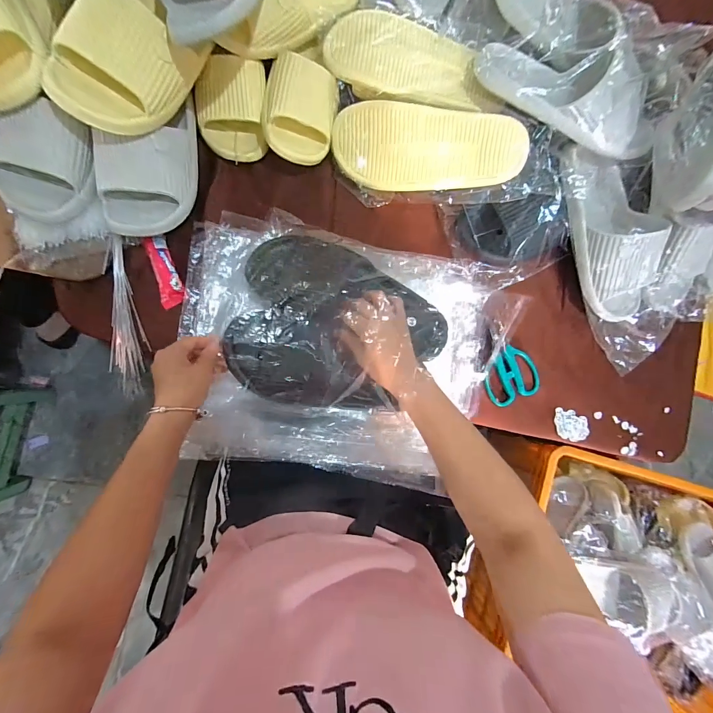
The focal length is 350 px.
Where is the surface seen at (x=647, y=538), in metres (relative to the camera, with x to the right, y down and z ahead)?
(0.661, 0.415, 0.787)

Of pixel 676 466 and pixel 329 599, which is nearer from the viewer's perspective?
pixel 329 599

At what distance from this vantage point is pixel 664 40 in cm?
51.8

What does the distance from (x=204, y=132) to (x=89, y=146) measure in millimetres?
145

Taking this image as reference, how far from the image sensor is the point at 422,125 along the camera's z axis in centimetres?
48.4

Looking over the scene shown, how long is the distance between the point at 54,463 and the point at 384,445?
0.991 meters

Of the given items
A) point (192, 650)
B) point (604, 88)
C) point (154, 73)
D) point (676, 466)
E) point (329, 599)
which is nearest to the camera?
point (192, 650)

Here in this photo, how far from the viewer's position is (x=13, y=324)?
0.974m

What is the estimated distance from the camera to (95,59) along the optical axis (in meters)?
0.358

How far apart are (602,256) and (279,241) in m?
0.458

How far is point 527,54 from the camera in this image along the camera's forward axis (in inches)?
18.68

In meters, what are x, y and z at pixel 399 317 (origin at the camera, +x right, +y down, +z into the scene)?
(0.054, -0.050, 0.435)

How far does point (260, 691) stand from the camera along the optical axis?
0.180 meters

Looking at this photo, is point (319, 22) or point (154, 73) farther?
point (319, 22)

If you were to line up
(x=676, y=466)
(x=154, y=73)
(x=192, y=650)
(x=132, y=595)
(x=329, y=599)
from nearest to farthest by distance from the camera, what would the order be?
(x=192, y=650)
(x=329, y=599)
(x=132, y=595)
(x=154, y=73)
(x=676, y=466)

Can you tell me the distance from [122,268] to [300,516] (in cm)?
38.7

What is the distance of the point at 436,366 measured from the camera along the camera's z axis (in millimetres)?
518

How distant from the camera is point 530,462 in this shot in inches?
28.32

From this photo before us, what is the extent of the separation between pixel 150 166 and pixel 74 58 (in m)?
0.108

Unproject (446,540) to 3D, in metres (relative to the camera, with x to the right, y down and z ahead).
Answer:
(0.118, 0.240, 0.453)

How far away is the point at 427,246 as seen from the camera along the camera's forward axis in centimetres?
53.5

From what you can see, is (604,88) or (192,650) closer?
(192,650)

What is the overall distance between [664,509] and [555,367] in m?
0.571
